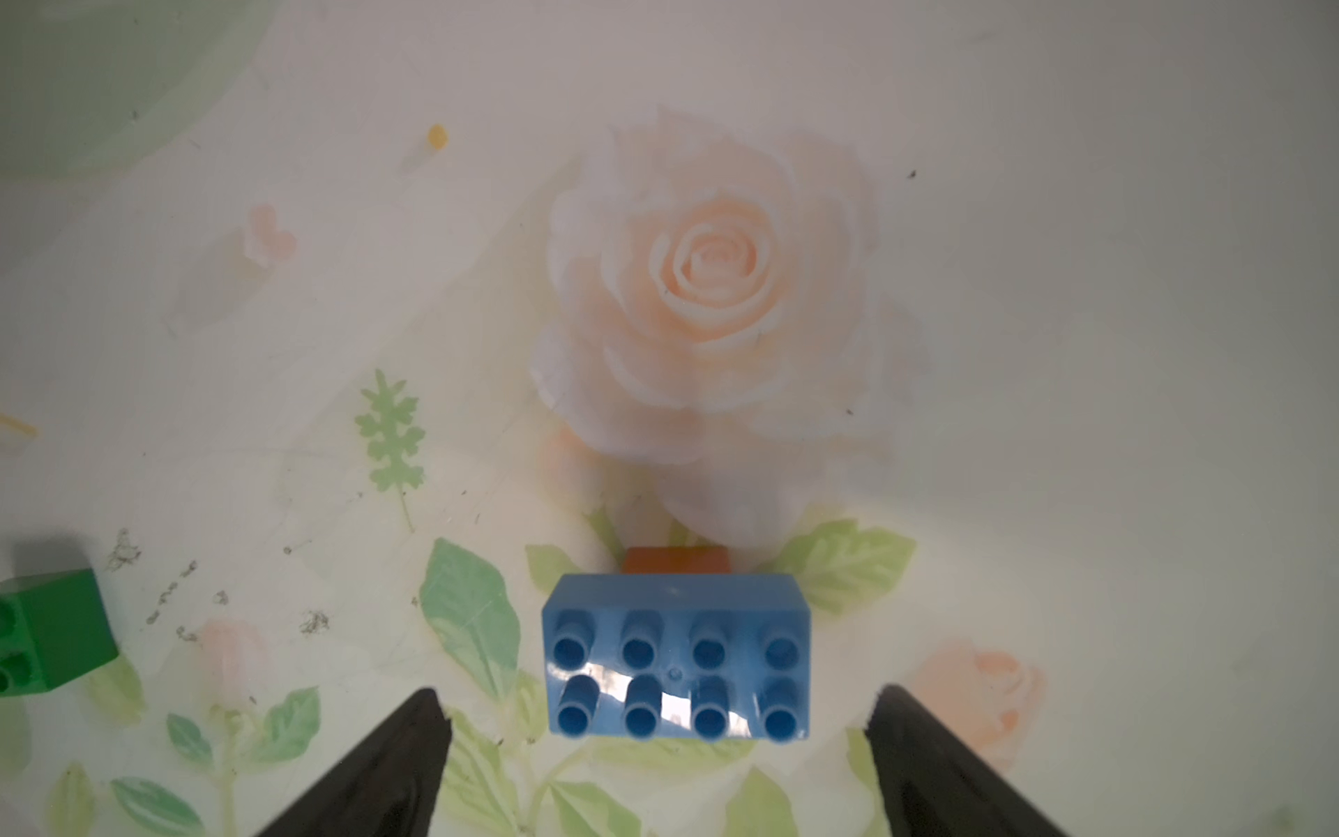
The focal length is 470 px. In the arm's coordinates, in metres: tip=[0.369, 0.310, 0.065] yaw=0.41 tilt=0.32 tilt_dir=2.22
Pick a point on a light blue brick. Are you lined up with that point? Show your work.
Light blue brick: at (674, 674)
Spot straight below the gripper: (665, 659)
Error right in the picture: about 0.002 m
Error up in the picture: about -0.003 m
Picture right, in the arm's axes = (cos(yaw), sin(yaw)) = (cos(0.41), sin(0.41)) = (0.917, 0.399)
Picture up, in the arm's axes = (-sin(yaw), cos(yaw)) = (-0.399, 0.917)
Move = error right * picture right + error up * picture up = 0.002 * (0.917, 0.399) + (-0.003) * (-0.399, 0.917) = (0.003, -0.002) m
Goal = tip + move = (0.369, 0.310) + (0.003, -0.002) = (0.372, 0.308) m
Length of the move = sqrt(0.003^2 + (-0.002)^2) = 0.004 m
Lined up (within 0.02 m)? 0.004 < 0.02, so yes
